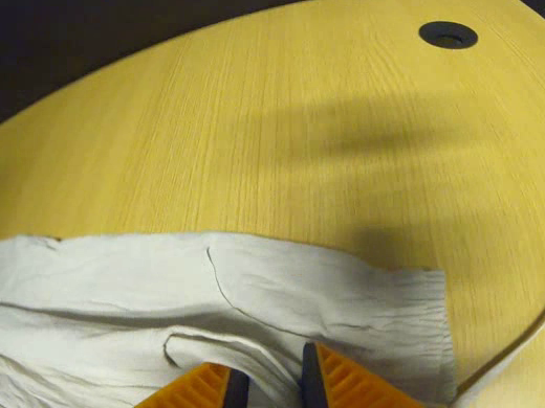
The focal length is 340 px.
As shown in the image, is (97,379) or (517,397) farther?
(97,379)

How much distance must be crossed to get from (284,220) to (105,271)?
0.416ft

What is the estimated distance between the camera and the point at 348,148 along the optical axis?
20.4cm

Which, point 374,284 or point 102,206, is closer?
point 374,284

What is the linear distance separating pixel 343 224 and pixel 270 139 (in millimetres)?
91

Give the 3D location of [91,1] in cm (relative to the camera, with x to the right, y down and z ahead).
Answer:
(-22.3, -28.6, 29.8)

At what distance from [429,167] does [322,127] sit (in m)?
0.079

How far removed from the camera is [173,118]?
0.285 meters

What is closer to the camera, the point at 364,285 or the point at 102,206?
the point at 364,285

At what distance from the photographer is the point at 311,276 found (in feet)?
0.514

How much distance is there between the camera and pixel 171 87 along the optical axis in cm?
32.2

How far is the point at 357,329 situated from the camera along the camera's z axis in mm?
137

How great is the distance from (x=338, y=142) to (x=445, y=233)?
3.73 inches

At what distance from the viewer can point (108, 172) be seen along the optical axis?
10.88 inches

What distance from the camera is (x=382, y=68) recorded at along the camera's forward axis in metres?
0.237

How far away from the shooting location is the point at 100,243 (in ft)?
0.714

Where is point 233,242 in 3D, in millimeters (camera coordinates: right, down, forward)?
(-21, 24, 181)

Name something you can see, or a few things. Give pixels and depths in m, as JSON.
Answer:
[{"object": "worktop", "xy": [331, 135], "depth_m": 0.214}]
